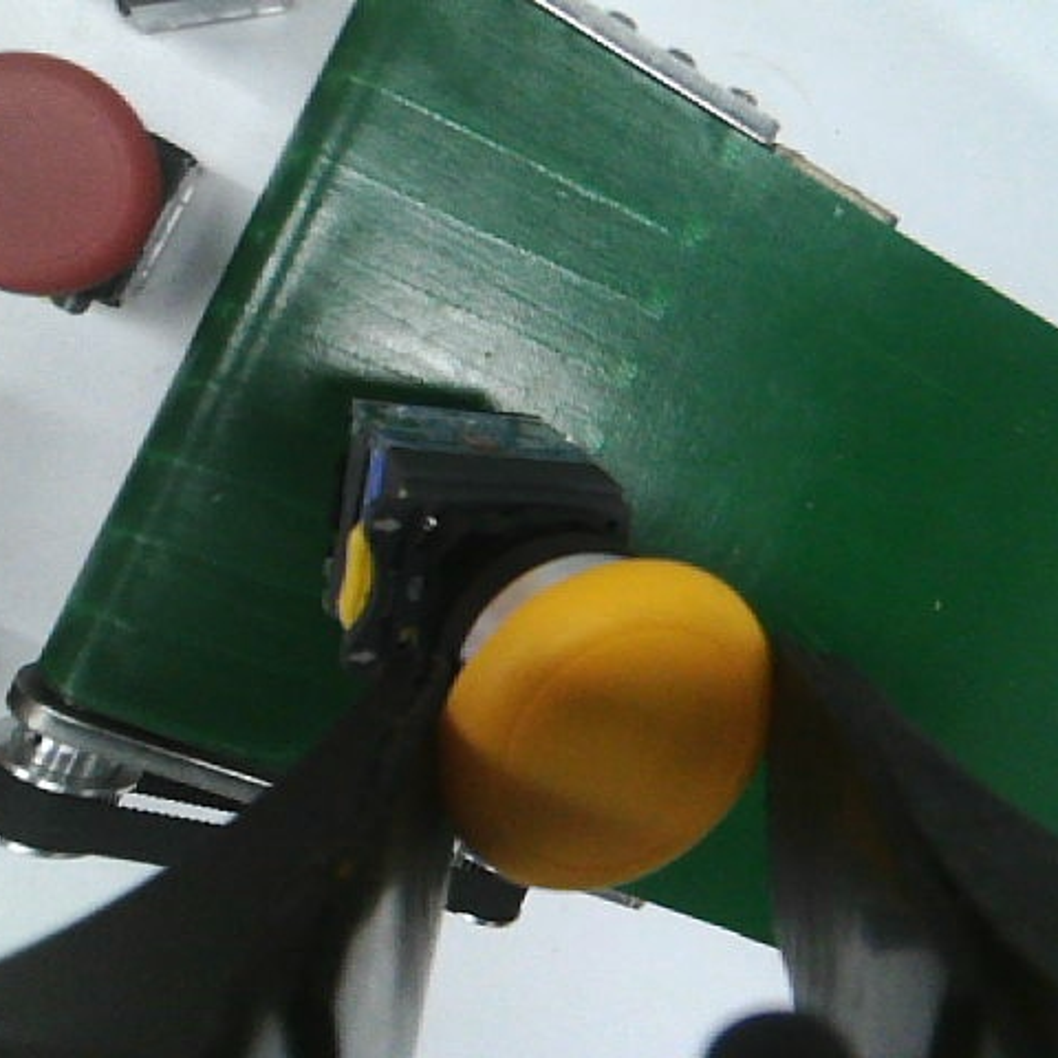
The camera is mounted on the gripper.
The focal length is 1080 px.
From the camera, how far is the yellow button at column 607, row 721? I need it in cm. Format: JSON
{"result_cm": 11.5}
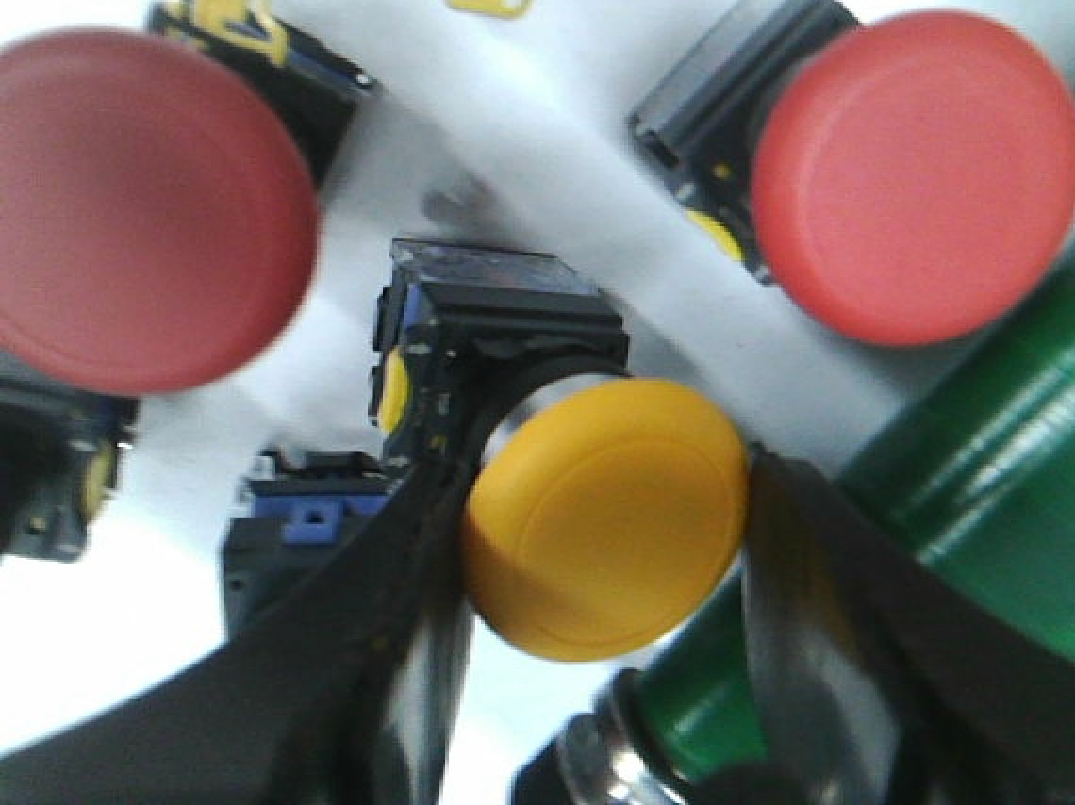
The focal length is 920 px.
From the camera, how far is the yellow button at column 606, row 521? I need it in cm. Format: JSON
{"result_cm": 11.4}
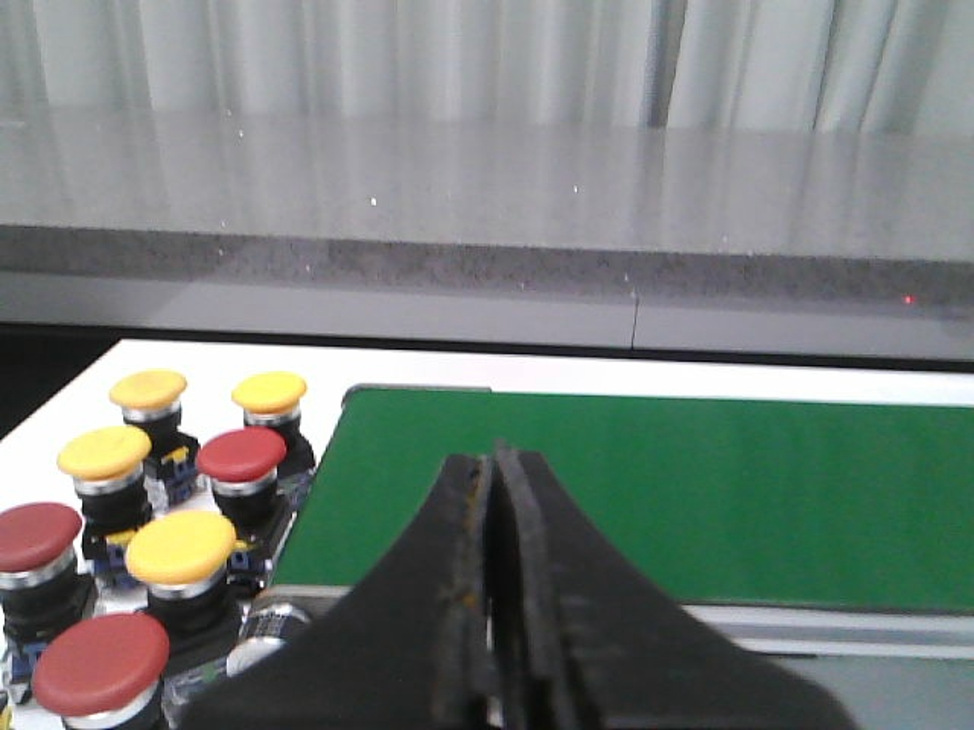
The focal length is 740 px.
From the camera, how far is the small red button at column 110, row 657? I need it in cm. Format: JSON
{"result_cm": 23.5}
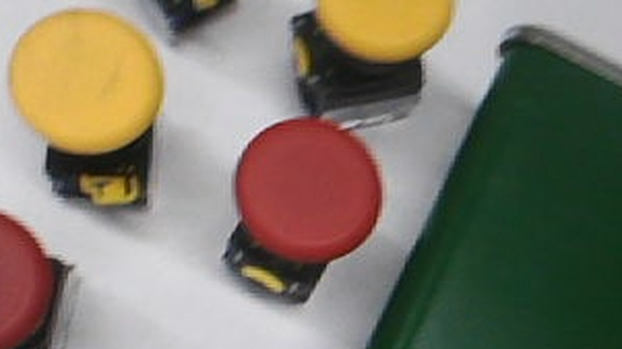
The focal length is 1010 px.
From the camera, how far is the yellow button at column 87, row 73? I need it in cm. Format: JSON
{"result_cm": 25.6}
